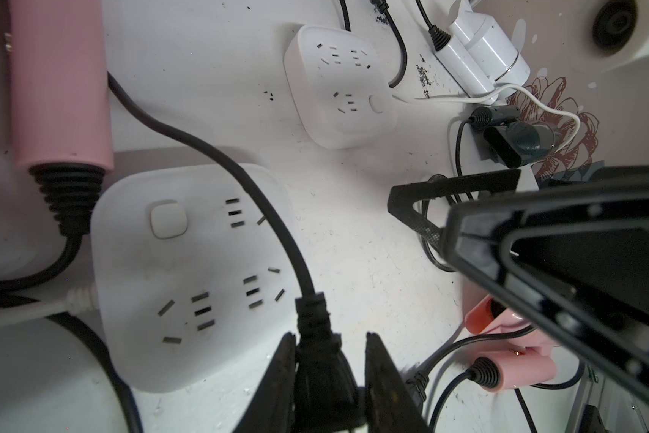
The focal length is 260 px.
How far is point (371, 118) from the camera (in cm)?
22.8
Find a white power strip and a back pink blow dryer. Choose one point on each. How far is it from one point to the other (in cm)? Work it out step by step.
White power strip: pixel (198, 293), depth ~ 12.5 cm
Back pink blow dryer: pixel (61, 122), depth ~ 11.3 cm
Offset across the image ~ 9.3 cm
Depth offset = 12.5 - 11.3 = 1.2 cm
Straight-line distance = sqrt(offset across the image**2 + depth offset**2) = sqrt(9.3**2 + 1.2**2) = 9.4 cm
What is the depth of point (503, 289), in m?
0.066
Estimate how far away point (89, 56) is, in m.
0.128
